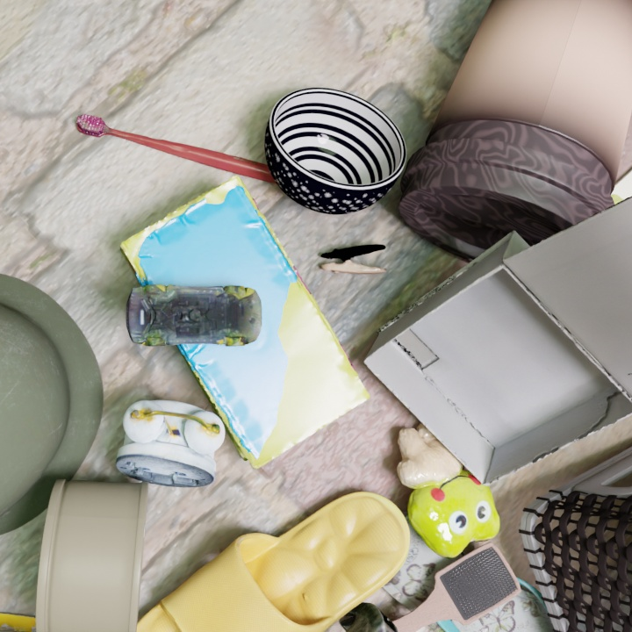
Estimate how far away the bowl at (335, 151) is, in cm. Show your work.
Edges: (264, 151), (406, 151)
Actual size parallel to the image plane ≈ 12.2 cm
Size in pixels = 406 - 264 = 142 px
Focal length ≈ 810 px
Distance = focal length · actual size / size in pixels = 810 · 12.2 / 142 = 69.6 cm
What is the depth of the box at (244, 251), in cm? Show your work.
Edges: (179, 206), (312, 435)
Actual size parallel to the image plane ≈ 22.6 cm
Size in pixels = √((312 - 179)² + (435 - 206)²) = 265 px
Distance = focal length · actual size / size in pixels = 810 · 22.6 / 265 = 69.1 cm
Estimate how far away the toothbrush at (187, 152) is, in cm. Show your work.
Edges: (76, 122), (270, 173)
Actual size parallel to the image plane ≈ 17.8 cm
Size in pixels = √((270 - 76)² + (173 - 122)²) = 201 px
Distance = focal length · actual size / size in pixels = 810 · 17.8 / 201 = 71.7 cm
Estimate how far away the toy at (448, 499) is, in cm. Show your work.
Edges: (398, 432), (498, 532)
Actual size parallel to the image plane ≈ 12.6 cm
Size in pixels = √((498 - 398)² + (532 - 432)²) = 141 px
Distance = focal length · actual size / size in pixels = 810 · 12.6 / 141 = 72.4 cm
